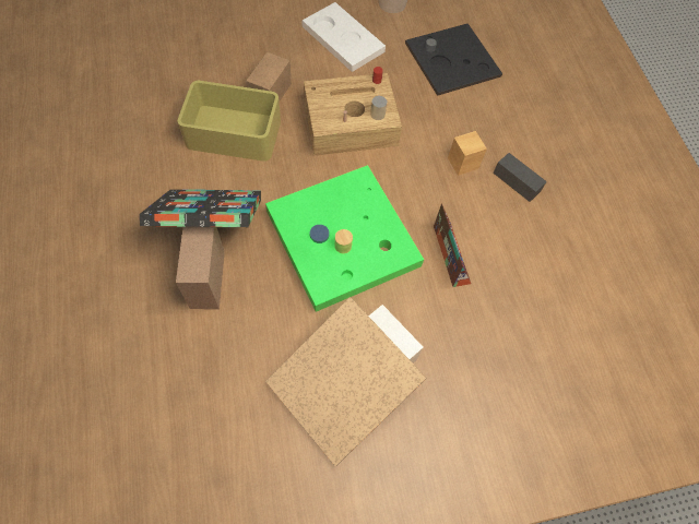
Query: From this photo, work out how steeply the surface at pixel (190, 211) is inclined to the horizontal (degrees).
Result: 43 degrees
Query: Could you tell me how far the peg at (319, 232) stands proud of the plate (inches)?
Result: 0.3 inches
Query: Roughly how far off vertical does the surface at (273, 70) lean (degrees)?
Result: 89 degrees
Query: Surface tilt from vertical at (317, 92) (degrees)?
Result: 88 degrees
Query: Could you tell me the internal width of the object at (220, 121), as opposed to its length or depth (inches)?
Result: 3.4 inches
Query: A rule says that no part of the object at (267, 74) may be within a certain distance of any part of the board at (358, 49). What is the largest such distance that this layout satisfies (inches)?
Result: 4.1 inches
